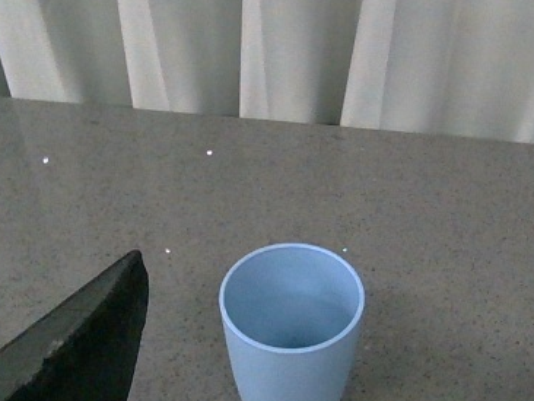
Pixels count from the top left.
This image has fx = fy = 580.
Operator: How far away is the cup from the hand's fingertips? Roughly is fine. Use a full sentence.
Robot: The cup sits 11 inches from the gripper's fingertips.
